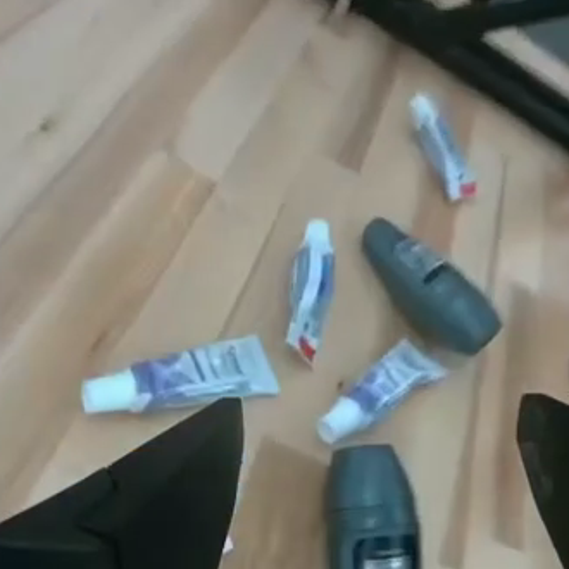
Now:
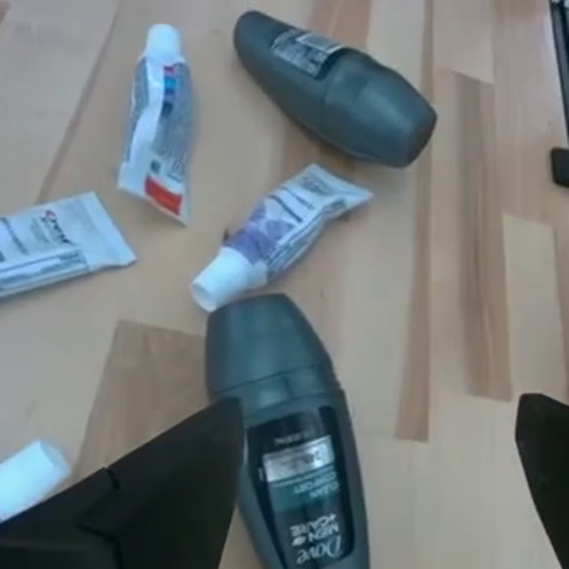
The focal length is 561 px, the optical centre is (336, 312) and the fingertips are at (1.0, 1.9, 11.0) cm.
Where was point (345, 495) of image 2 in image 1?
out of view
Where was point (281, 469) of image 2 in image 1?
out of view
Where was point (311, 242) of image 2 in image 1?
[400, 402]
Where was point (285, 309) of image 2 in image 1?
[389, 457]
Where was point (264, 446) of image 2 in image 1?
[366, 554]
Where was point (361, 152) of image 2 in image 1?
[443, 342]
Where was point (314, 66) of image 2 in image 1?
[422, 272]
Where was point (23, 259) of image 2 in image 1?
[215, 382]
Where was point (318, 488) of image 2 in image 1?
out of view
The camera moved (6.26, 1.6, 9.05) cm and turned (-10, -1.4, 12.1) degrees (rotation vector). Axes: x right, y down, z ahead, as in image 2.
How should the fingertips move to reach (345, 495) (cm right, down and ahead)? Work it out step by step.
Same point in image 1: out of view, so can't triangulate
Depth by eye ≈ 18.6 cm
Right of the camera = (x − centre x) × depth / focal length = (345 − 336) × 18.6 / 561 = 0.3 cm
Down from the camera = (y − centre y) × depth / focal length = (495 − 312) × 18.6 / 561 = 6.1 cm
Offset = (right, down, depth) − fingertips = (0.3, 6.1, 18.6) − (1.0, 1.9, 11.0) = (-0.7, 4.2, 7.6) cm
Between the fingers? no
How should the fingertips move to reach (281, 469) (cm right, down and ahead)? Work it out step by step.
Same point in image 1: out of view, so can't triangulate
Depth by eye ≈ 17.8 cm
Right of the camera = (x − centre x) × depth / focal length = (281 − 336) × 17.8 / 561 = -1.7 cm
Down from the camera = (y − centre y) × depth / focal length = (469 − 312) × 17.8 / 561 = 5.0 cm
Offset = (right, down, depth) − fingertips = (-1.7, 5.0, 17.8) − (1.0, 1.9, 11.0) = (-2.7, 3.1, 6.8) cm
Between the fingers? no
